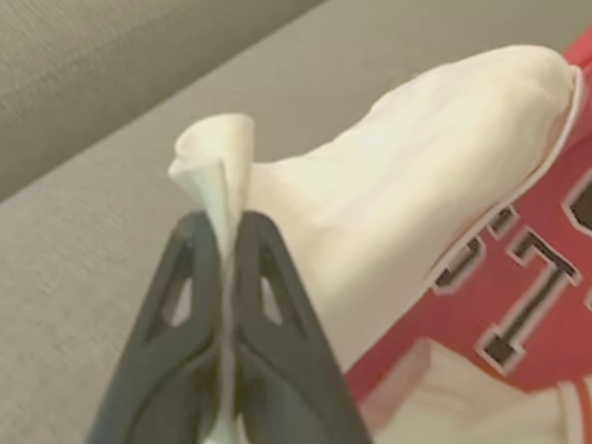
How long would a straight line from the surface at column 138, row 420 to the surface at column 55, row 55 be?
Answer:
About 41.4 centimeters.
When you look at this picture and think about how far things are from the camera, which would you say is nearer, the surface at column 588, row 274 or the surface at column 79, row 58?
Answer:
The surface at column 588, row 274.
Compute the depth of the surface at column 454, row 175 in camera coordinates.
Answer:
About 14.3 centimeters.
What's the range from the camera to the surface at column 405, row 38?
Answer:
About 39.4 centimeters.
What's the z-distance of the surface at column 55, row 55 from the camera?
Answer:
About 43.8 centimeters.
Of the surface at column 427, row 205 and the surface at column 138, row 420, which one is farther from the camera?
Answer:
The surface at column 427, row 205.
distance the surface at column 427, row 205 and the surface at column 454, row 175
Answer:
About 0.9 centimeters.
